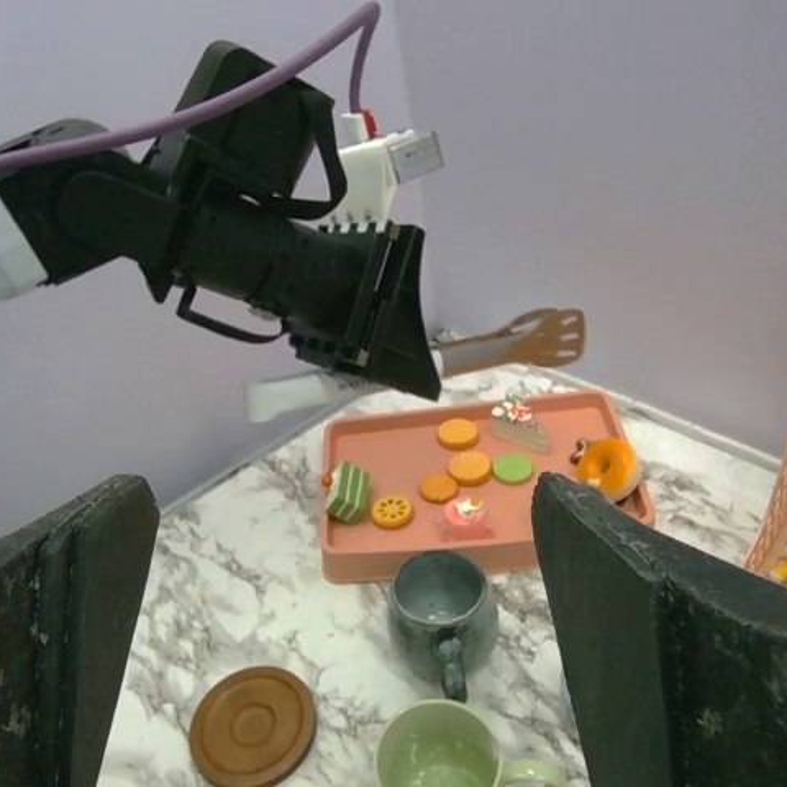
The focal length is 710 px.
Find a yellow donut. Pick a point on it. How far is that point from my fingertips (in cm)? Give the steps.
Where the fingertips would meet: pixel (339, 489), depth ≈ 14.9 cm
Yellow donut: pixel (609, 466), depth ≈ 73.9 cm
Ahead = object depth − fingertip depth = 73.9 − 14.9 = 59.0 cm
Right of the fingertips ≈ 26.0 cm
Down from the fingertips ≈ 5.2 cm
Straight-line distance = √(ahead² + right² + down²) = √(59.0² + 26.0² + 5.2²) = 64.7 cm
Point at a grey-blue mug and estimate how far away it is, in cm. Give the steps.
Position in the image: (445, 627)
Opposite edges: (413, 669), (472, 563)
Size in pixels = √((472 − 413)² + (669 − 563)²) = 121 px
Real size ≈ 10.1 cm
Distance = focal length × real size / size in pixels = 710 × 10.1 / 121 = 59.3 cm
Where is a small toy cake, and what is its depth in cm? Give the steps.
Position in the image: (348, 479)
Opposite edges: (346, 463), (346, 522)
Size in pixels = 522 − 463 = 59 px
Real size ≈ 6.7 cm
Distance = focal length × real size / size in pixels = 710 × 6.7 / 59 = 80.6 cm
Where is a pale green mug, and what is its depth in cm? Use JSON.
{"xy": [440, 750], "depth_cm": 52.8}
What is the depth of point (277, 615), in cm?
70.6
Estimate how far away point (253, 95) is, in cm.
35.0
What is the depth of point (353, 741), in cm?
58.8
